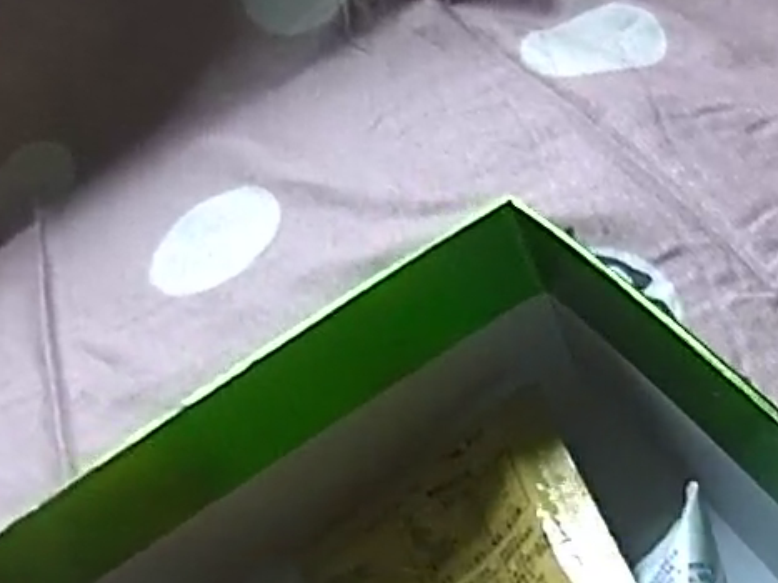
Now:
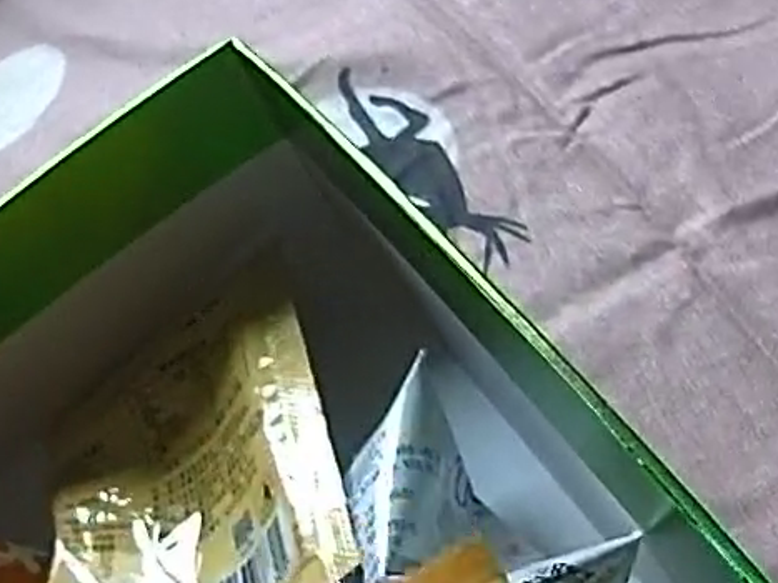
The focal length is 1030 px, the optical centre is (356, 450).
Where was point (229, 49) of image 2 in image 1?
[508, 207]
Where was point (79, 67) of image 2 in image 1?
[294, 211]
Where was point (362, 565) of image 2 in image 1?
out of view
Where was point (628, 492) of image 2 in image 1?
out of view
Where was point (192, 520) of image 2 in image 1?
out of view
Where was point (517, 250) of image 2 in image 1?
hidden
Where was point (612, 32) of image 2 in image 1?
out of view
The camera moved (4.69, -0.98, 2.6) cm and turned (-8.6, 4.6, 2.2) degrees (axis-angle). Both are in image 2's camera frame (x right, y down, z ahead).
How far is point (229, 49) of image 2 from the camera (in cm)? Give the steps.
Match in image 1: (508, 207)
Lens distortion: too large to triangulate
Depth ≈ 23.5 cm
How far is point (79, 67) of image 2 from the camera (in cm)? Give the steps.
Match in image 1: (294, 211)
Lens distortion: too large to triangulate
Depth ≈ 39.1 cm
